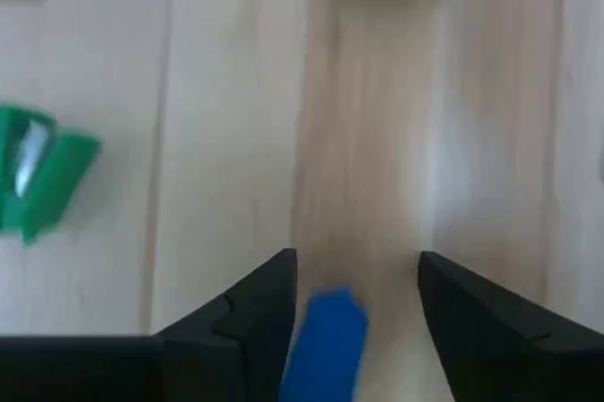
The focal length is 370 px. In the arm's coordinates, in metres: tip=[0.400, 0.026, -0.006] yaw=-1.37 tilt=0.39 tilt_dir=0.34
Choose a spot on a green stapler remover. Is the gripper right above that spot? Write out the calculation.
Green stapler remover: at (28, 168)
Spot straight below the gripper: (359, 261)
Offset right in the picture ≈ -0.098 m
Offset up in the picture ≈ 0.028 m
Picture right, in the arm's axes = (cos(yaw), sin(yaw)) = (cos(-1.37), sin(-1.37)) = (0.199, -0.980)
Picture up, in the arm's axes = (-sin(yaw), cos(yaw)) = (0.980, 0.199)
Move = offset right × picture right + offset up × picture up = -0.098 × (0.199, -0.980) + 0.028 × (0.980, 0.199) = (0.008, 0.102) m
Target = tip + move = (0.400, 0.026) + (0.008, 0.102) = (0.408, 0.128) m
Distance to move = √(0.008² + 0.102²) = 0.102 m
Lined up (within 0.02 m)? 0.102 ≥ 0.02, so no
